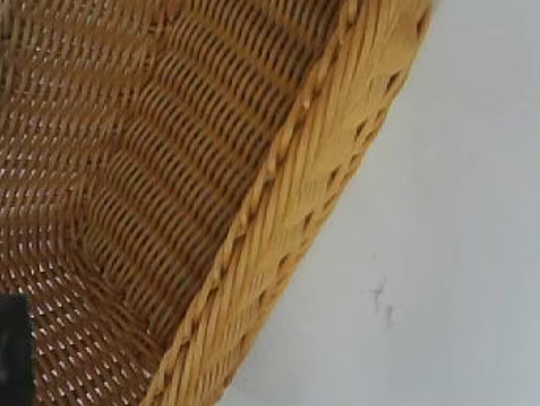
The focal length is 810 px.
Q: What depth would a depth sensor at the camera report for the spot at (520, 335)?
A: 29.6 centimeters
Q: What's the 3D distance the spot at (223, 13) to the spot at (247, 82)?
A: 3.5 centimeters
Q: In this picture, how far from the camera is the spot at (247, 82)?
A: 35.7 centimeters
Q: Which one's nearer, the spot at (177, 283) or the spot at (534, 122)?
A: the spot at (534, 122)
Q: depth from camera for the spot at (204, 49)
A: 37.1 centimeters
Q: Which of the two, the spot at (501, 112) or the spot at (223, 13), is further from the camera?
A: the spot at (223, 13)
